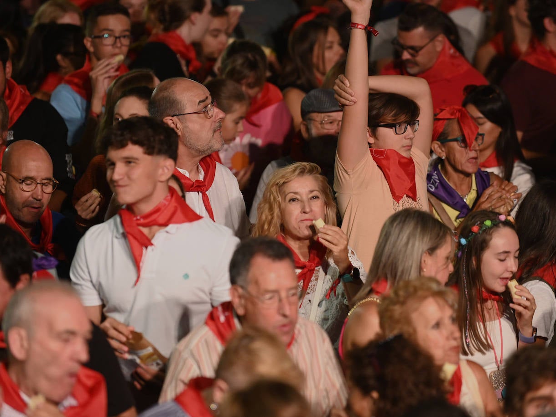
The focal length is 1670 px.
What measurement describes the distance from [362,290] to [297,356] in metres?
0.97

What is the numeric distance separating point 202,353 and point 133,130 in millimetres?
1234

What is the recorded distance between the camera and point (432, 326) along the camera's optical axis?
260 inches

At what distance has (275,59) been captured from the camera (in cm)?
1551

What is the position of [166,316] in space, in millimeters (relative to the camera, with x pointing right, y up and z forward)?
(-492, -477, 7357)

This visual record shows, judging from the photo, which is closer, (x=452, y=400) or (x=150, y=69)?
(x=452, y=400)

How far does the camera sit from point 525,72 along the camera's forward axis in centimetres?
1324

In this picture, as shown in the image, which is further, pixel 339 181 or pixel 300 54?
pixel 300 54

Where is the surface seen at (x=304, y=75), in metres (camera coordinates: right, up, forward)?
(0.22, 1.08, 13.57)

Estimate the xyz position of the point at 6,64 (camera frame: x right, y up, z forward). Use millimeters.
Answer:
(-1864, 992, 11483)

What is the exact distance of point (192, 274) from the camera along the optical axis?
7.33 m

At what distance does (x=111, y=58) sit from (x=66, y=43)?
3.82 feet

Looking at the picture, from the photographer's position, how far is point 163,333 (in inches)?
291

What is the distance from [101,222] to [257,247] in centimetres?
320

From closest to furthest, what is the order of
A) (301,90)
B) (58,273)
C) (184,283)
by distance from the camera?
(184,283) < (58,273) < (301,90)

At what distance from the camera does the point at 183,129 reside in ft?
29.9

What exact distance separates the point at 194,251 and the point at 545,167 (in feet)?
19.8

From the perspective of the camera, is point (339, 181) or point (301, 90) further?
point (301, 90)

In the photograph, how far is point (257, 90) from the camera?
12688 millimetres

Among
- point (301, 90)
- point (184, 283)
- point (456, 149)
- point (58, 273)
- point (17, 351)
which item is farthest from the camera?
point (301, 90)

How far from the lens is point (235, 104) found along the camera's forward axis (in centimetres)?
1134

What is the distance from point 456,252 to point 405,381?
2.94m

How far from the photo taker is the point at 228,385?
571cm
